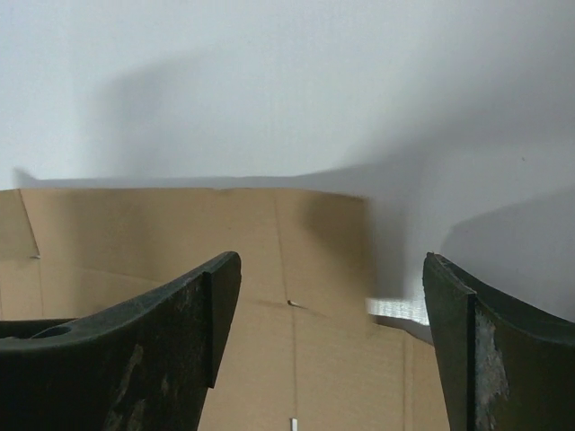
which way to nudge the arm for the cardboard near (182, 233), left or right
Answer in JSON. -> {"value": "left"}
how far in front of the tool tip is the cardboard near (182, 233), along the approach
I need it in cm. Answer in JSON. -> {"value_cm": 5}
